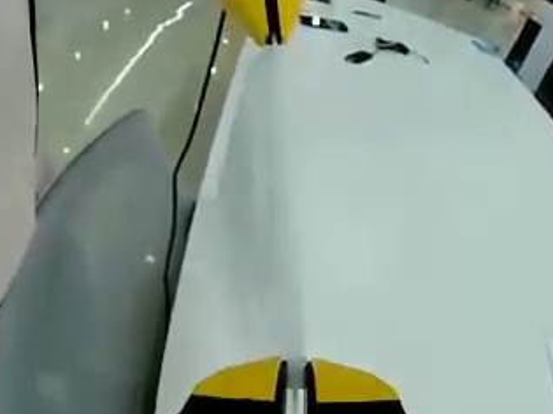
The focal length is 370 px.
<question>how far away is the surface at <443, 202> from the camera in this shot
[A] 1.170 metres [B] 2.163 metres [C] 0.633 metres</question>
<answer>[C] 0.633 metres</answer>
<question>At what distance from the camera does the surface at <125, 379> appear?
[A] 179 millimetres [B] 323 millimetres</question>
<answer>[B] 323 millimetres</answer>
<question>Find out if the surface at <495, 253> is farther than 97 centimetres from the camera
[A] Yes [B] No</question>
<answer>[B] No</answer>
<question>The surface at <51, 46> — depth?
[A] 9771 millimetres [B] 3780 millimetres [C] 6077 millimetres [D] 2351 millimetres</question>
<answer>[D] 2351 millimetres</answer>
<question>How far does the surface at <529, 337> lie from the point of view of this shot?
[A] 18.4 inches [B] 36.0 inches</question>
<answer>[A] 18.4 inches</answer>
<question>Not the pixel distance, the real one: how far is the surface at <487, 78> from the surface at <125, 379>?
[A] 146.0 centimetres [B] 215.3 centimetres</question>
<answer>[A] 146.0 centimetres</answer>
